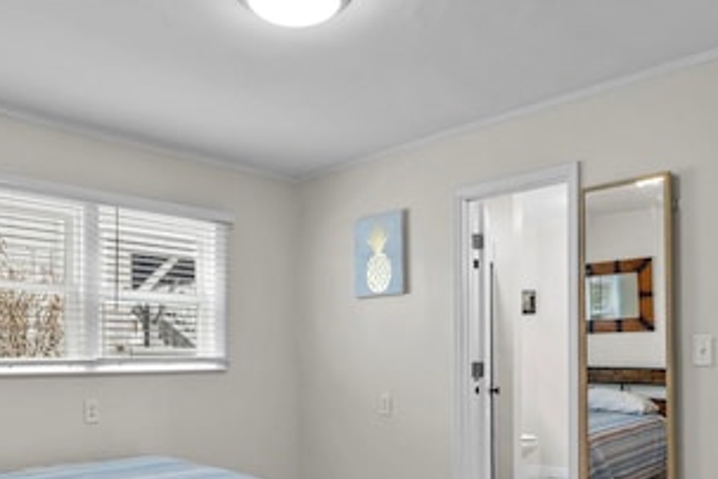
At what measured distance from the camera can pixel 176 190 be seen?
169 inches

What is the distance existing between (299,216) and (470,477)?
2.24 metres

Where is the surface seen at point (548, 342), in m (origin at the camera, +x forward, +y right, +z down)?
(5.88, 1.65, 0.93)

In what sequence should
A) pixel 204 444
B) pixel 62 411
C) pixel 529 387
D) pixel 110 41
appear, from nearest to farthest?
pixel 110 41
pixel 62 411
pixel 204 444
pixel 529 387

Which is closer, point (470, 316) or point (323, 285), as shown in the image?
point (470, 316)

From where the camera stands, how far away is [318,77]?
3312mm

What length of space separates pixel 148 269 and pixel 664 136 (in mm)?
2889

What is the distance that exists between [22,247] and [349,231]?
2.04 meters

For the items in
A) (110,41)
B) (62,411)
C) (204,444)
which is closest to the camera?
(110,41)

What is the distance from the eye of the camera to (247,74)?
128 inches

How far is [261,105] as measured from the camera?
363 centimetres

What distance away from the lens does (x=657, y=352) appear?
10.4 feet

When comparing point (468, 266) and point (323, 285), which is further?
point (323, 285)

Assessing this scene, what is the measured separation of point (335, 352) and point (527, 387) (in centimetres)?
221

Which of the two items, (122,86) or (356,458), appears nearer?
(122,86)

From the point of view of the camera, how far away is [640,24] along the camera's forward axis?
114 inches

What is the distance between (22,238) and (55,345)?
60 cm

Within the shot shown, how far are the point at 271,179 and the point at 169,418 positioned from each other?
6.04 ft

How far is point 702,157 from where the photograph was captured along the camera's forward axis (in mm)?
3144

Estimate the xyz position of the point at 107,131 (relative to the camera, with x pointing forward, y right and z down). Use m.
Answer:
(3.96, -1.46, -0.60)

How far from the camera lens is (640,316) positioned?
322cm

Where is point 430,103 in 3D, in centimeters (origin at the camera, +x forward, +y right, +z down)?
(368, 36, -68)

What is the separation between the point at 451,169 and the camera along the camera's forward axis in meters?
4.10
